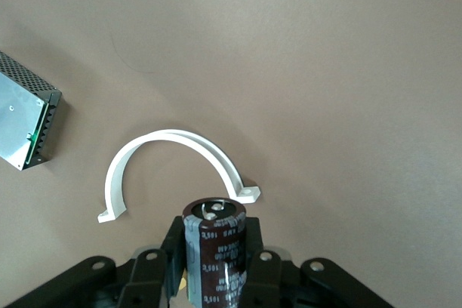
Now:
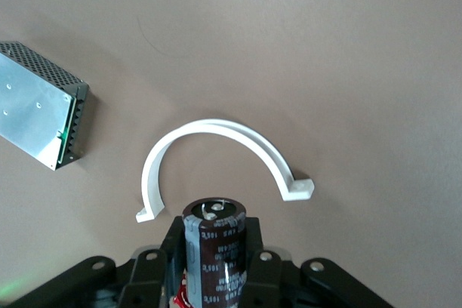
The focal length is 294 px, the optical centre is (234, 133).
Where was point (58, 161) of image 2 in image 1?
[26, 162]
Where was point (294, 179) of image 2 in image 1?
[243, 186]
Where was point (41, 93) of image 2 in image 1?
[15, 97]
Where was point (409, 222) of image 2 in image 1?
[339, 226]
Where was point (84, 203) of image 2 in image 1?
[49, 204]
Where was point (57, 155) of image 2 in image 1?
[25, 156]
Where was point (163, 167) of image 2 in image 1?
[127, 172]
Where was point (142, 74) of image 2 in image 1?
[112, 85]
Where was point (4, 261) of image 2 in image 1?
out of view
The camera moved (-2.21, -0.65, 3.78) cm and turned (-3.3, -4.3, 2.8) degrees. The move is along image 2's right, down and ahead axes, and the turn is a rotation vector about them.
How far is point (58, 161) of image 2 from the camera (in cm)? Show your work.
Same point in image 1: (26, 162)
Lens distortion: small
Corrected for the turn = (26, 162) rotated by (3.3, 4.3, -2.8) degrees = (60, 153)
Parallax in y = 153 − 161 = -8 px, too small to triangulate
Depth ≈ 32.6 cm
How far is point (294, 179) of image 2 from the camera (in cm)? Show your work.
Same point in image 1: (243, 186)
Lens distortion: small
Corrected for the turn = (243, 186) rotated by (3.3, 4.3, -2.8) degrees = (267, 168)
Parallax in x = 267 − 294 = -27 px
Pixels from centre = 267 − 234 = 33 px
Depth = (focal length × move right − pixels from centre × move ahead) / parallax = (294 × (-2.21) − 33 × 3.78) / (-27) = (-649.74 − 124.74) / (-27) = -774.48 / (-27) = 28.7 cm
